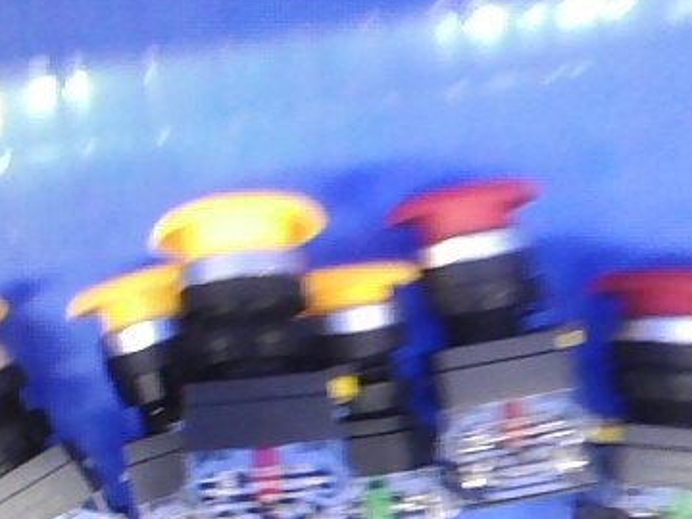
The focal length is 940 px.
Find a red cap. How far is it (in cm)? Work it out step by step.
Pixel: (443, 214)
Opposite edges: (391, 226), (534, 195)
Size in pixels = √((534 − 391)² + (226 − 195)²) = 146 px
Real size ≈ 3.5 cm
Distance from the camera = focal length × real size / size in pixels = 940 × 3.5 / 146 = 22.5 cm
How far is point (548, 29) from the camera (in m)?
0.258
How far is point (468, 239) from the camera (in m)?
0.224
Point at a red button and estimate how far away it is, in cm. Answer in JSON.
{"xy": [673, 291], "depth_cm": 22.3}
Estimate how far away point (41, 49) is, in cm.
25.0
